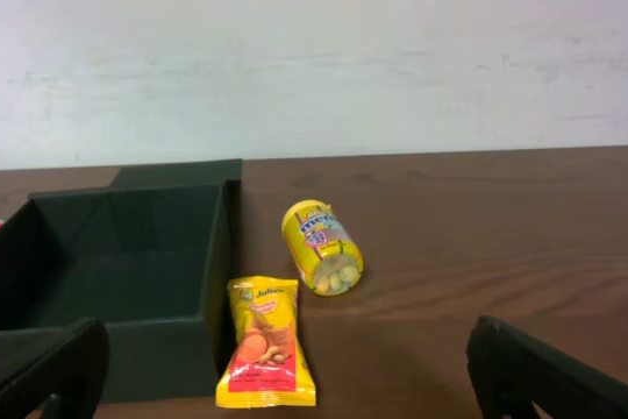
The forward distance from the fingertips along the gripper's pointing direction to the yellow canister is 19.7 centimetres.
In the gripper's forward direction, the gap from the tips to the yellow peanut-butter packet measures 10.7 centimetres.
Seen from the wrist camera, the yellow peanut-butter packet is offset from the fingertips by 1.1 centimetres to the left.
